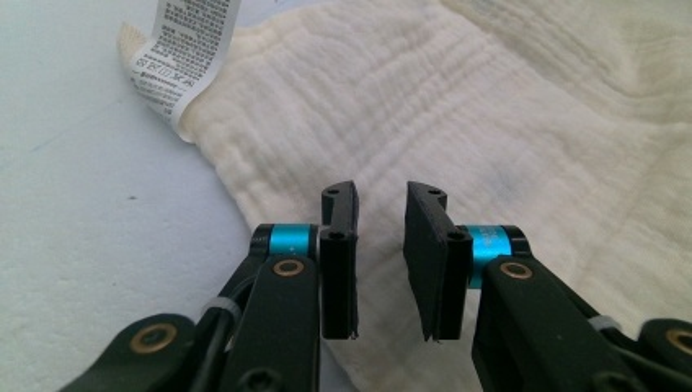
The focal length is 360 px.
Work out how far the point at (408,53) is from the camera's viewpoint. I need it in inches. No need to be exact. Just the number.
6
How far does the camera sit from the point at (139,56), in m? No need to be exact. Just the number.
0.14
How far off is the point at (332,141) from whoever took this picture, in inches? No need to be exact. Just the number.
5
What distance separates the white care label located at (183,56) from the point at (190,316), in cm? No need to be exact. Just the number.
10
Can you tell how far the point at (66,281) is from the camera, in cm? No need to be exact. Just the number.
10
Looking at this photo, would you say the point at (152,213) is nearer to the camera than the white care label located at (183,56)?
yes
